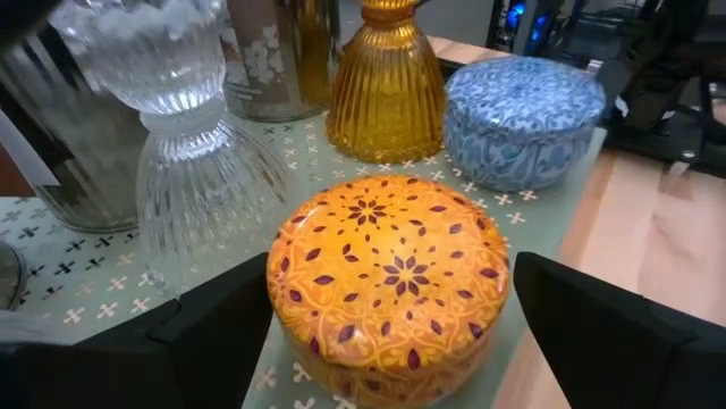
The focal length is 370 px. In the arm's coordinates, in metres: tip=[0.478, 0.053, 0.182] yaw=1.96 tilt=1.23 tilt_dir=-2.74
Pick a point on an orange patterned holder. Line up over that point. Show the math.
Orange patterned holder: pixel (387, 278)
Where the gripper would land: (399, 272)
Gap right in the image ≈ -0.004 m
Gap up in the image ≈ -0.018 m
Image right, in the arm's axes = (cos(yaw), sin(yaw)) = (cos(1.96), sin(1.96)) = (-0.379, 0.925)
Image up, in the arm's axes = (-sin(yaw), cos(yaw)) = (-0.925, -0.379)
Move = gap right · image right + gap up · image up = -0.004 · (-0.379, 0.925) + (-0.018) · (-0.925, -0.379) = (0.018, 0.003) m
Target = tip + move = (0.478, 0.053) + (0.018, 0.003) = (0.496, 0.056) m
Length of the move = √(0.018² + 0.003²) = 0.018 m
Lined up to begin with (within 0.02 m)? 0.018 < 0.02, so yes
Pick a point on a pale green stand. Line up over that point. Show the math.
Pale green stand: pixel (542, 216)
Where the gripper would land: (399, 272)
Gap right in the image ≈ 0.066 m
Gap up in the image ≈ 0.047 m
Image right, in the arm's axes = (cos(yaw), sin(yaw)) = (cos(1.96), sin(1.96)) = (-0.379, 0.925)
Image up, in the arm's axes = (-sin(yaw), cos(yaw)) = (-0.925, -0.379)
Move = gap right · image right + gap up · image up = 0.066 · (-0.379, 0.925) + 0.047 · (-0.925, -0.379) = (-0.068, 0.043) m
Target = tip + move = (0.478, 0.053) + (-0.068, 0.043) = (0.410, 0.096) m
Length of the move = √((-0.068)² + 0.043²) = 0.080 m
Lined up to begin with (within 0.02 m)? 0.080 ≥ 0.02, so no
